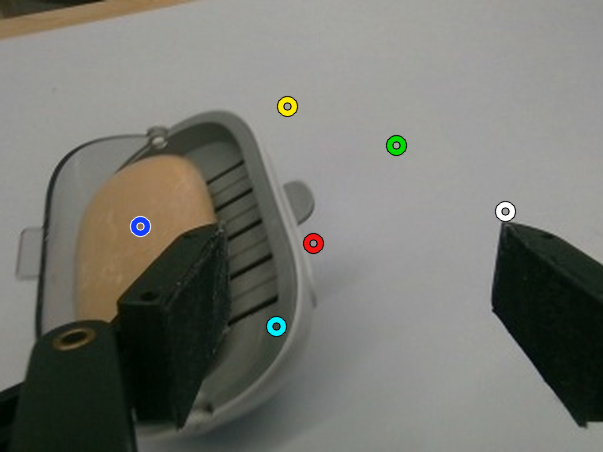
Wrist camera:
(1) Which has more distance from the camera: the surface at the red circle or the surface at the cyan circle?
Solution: The surface at the red circle
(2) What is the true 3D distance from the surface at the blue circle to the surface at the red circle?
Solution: 9.0 cm
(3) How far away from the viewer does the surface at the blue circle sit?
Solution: 14.5 cm
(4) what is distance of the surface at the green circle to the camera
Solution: 25.3 cm
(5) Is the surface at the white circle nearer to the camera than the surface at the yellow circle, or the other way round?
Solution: The surface at the white circle
